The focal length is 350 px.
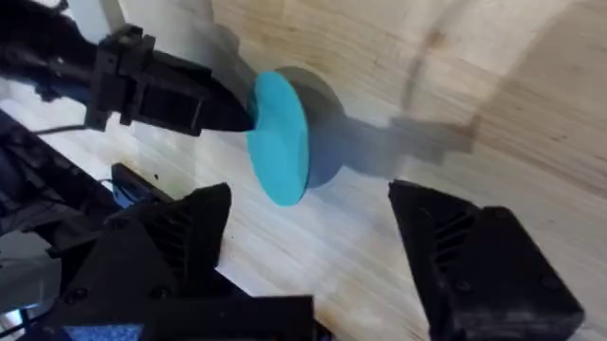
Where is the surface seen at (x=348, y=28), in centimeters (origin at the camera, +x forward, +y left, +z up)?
(25.5, -3.0, 10.1)

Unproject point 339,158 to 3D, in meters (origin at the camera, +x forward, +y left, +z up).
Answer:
(0.301, -0.027, 0.006)

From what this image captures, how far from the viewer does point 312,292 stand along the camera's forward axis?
387 mm

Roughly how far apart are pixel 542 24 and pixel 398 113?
10.0 cm

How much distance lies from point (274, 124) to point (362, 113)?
7.4 centimetres

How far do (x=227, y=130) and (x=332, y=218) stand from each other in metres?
0.127

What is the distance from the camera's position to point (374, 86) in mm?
261

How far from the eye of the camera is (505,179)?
238 mm

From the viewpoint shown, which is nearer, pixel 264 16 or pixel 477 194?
pixel 477 194

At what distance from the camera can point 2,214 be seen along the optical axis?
221.7 centimetres

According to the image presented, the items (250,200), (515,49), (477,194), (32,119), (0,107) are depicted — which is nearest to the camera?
(515,49)

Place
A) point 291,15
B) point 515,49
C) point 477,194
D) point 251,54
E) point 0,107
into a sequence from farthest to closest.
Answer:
point 0,107, point 251,54, point 291,15, point 477,194, point 515,49

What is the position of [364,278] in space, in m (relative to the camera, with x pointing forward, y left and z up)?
(0.338, -0.056, -0.110)

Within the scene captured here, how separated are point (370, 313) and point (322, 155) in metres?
0.172

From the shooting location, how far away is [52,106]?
1.757 ft

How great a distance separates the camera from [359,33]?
0.252 meters

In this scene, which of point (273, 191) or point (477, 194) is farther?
point (273, 191)

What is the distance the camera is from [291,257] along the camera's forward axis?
1.254 feet

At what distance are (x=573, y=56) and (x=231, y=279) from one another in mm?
422

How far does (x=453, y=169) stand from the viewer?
9.99 inches

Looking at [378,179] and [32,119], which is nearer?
[378,179]

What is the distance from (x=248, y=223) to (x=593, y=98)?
1.059 ft

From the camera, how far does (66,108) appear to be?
1.686 ft
